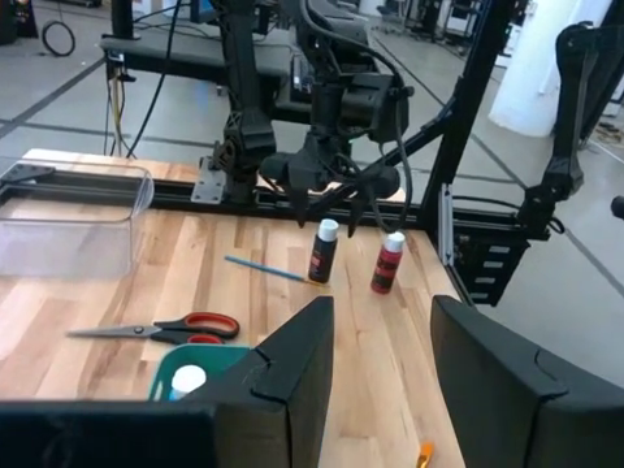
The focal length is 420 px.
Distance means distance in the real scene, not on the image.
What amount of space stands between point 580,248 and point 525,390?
302.7 centimetres

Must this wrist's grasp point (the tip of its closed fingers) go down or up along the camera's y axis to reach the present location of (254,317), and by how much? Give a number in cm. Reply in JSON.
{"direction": "down", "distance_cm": 9.3}

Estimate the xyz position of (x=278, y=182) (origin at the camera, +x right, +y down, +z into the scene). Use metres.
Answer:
(-0.045, -0.073, 0.605)

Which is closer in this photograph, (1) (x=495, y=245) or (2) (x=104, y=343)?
(2) (x=104, y=343)

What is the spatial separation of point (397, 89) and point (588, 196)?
3.561 meters

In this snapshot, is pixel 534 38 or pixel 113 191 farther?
pixel 534 38

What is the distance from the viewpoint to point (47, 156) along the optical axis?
0.821m

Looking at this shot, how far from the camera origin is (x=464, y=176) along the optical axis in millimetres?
3162

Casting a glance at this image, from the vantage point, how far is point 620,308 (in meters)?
2.101

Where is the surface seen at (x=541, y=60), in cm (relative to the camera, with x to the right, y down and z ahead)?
(210.7, -159.4, 368.7)

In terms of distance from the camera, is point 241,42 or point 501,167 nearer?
point 241,42

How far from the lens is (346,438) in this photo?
1.455 feet

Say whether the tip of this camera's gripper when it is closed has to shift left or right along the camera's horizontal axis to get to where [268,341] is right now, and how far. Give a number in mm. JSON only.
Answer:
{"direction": "left", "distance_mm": 27}

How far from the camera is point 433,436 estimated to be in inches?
18.00

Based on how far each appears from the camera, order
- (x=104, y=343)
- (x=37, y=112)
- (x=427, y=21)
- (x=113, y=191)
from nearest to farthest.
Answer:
(x=104, y=343) < (x=113, y=191) < (x=37, y=112) < (x=427, y=21)

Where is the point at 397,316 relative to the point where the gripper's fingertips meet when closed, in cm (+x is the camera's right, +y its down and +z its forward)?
(10.7, 10.1, 50.3)

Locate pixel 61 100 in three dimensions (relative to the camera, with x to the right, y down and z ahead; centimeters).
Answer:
(-190.6, -102.1, 337.9)

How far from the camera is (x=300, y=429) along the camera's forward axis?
6.5 cm

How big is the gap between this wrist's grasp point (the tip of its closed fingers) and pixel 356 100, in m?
0.431

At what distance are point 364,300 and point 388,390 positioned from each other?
15.7 cm

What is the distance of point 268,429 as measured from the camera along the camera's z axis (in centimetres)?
4.8

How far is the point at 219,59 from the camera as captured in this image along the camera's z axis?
3.617 ft

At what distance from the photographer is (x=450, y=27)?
5.630m

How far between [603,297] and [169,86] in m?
3.720

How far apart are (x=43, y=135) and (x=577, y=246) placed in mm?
3538

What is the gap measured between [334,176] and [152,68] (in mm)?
799

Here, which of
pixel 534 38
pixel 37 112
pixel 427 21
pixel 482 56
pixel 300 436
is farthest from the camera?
pixel 427 21
